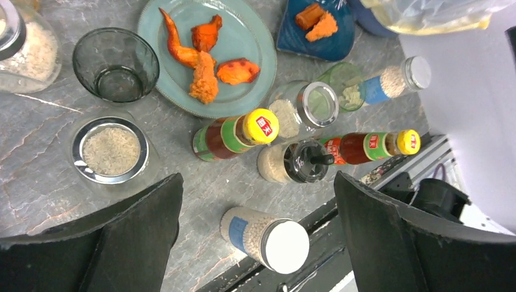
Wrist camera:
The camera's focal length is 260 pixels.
[request] If told to leave out the narrower object, which of the silver lid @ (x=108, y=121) or the yellow cap @ (x=260, y=121) would you keep?
[reply] the silver lid
[request] Would the silver lid get closer to the centre if the camera's view shifted left?
[reply] yes
[request] Is the x-value of the yellow cap @ (x=260, y=121) larger than that of the silver lid in the image?
[reply] yes
[request] Rotate this image 180 degrees: would the yellow cap @ (x=260, y=121) then appear higher than the jar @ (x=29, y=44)?
[reply] yes
[request] Moving the jar the least distance sideways to touch a side border, which border, right or left, would it touch?
[reply] left
[request] Using screen coordinates where y increases downward, is the dy needed to move a cursor from the silver lid to the jar positive or negative?
[reply] negative
